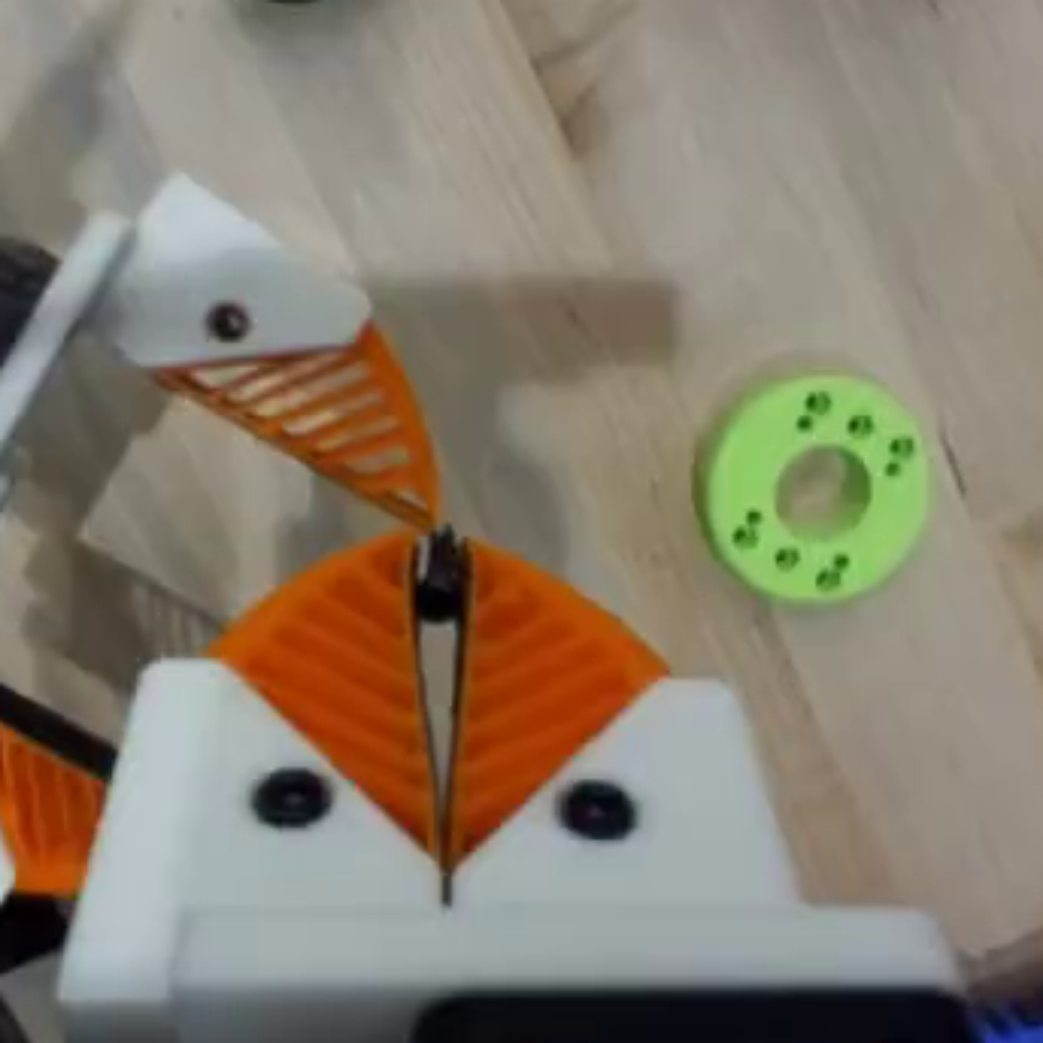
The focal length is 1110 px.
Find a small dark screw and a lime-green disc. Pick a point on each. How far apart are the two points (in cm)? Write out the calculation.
Small dark screw: pixel (292, 792), depth ≈ 14.1 cm
Lime-green disc: pixel (823, 419), depth ≈ 41.8 cm
Gap across the image ≈ 18.2 cm
Depth gap = 41.8 − 14.1 = 27.7 cm
Distance = √(gap across the image² + depth gap²) = √(18.2² + 27.7²) = 33.1 cm
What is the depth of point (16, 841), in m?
0.265
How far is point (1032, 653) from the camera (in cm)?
46.2
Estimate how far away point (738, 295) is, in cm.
42.8
